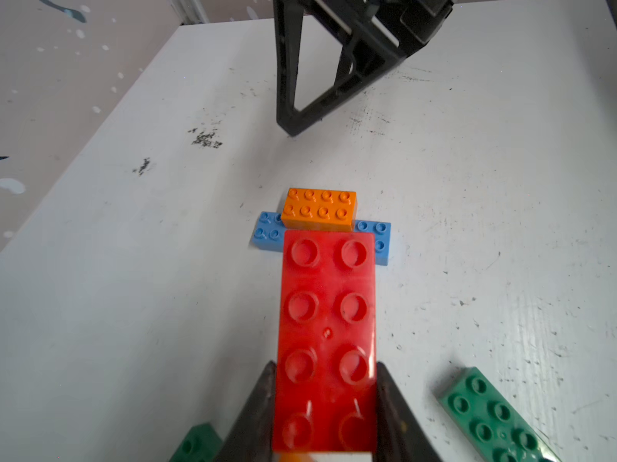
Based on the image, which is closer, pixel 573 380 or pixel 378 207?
pixel 573 380

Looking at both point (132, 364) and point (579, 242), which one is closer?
point (579, 242)

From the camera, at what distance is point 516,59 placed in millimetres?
299

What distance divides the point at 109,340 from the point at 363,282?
11.34 inches

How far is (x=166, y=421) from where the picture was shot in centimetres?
22.0

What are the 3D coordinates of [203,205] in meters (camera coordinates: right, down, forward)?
(-0.122, -0.029, 0.314)

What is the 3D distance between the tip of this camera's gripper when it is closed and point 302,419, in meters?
0.02

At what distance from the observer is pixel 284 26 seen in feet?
0.40

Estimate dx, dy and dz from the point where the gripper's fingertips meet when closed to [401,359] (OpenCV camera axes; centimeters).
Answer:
(6.5, 4.3, 10.0)

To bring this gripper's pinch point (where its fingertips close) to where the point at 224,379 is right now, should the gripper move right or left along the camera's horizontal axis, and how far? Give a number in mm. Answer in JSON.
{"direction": "left", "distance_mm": 75}

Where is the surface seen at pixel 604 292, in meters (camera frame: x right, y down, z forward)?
(0.222, 0.043, 0.181)

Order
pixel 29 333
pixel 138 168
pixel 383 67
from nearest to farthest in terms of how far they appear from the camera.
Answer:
pixel 383 67, pixel 29 333, pixel 138 168

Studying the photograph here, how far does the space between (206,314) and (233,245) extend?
68 millimetres

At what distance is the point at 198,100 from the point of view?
41.4cm

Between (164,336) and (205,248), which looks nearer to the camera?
(164,336)

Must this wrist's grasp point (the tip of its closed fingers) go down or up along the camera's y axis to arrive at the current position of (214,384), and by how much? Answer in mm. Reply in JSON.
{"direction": "down", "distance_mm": 70}

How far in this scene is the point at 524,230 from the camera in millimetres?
214

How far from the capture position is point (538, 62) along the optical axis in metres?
0.29

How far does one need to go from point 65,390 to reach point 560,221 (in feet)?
1.52

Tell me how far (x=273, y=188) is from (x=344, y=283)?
0.752 feet

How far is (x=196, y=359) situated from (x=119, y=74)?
0.51 m

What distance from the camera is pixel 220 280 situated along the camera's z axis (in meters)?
0.26

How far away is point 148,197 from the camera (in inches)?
13.45

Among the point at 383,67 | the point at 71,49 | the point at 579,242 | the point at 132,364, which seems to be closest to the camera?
the point at 383,67

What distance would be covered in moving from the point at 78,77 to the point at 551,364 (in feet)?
2.23

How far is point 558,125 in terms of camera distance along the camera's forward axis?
0.815ft

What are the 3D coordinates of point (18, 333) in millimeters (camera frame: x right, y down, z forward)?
(-305, 101, 296)
